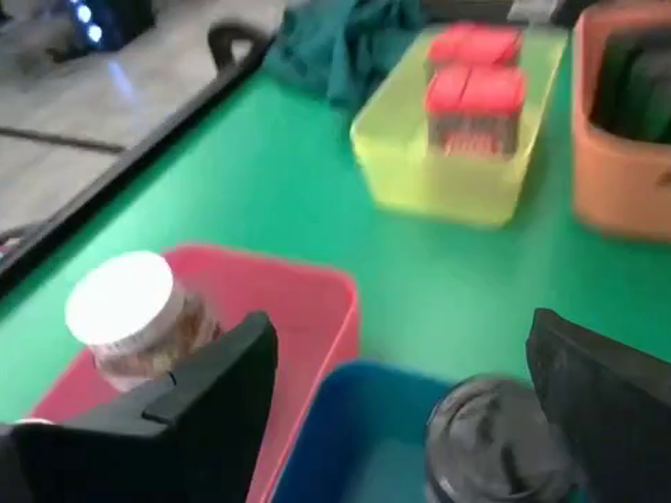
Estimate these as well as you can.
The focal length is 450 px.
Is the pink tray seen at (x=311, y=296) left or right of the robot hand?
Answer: left
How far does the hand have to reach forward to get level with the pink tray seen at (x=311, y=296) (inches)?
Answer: 5.2 in or so.
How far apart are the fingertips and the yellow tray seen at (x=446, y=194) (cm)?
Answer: 22.9 cm away.
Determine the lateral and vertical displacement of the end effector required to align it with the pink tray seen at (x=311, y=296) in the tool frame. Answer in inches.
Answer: Go 1.5 in to the left and 2.1 in down.
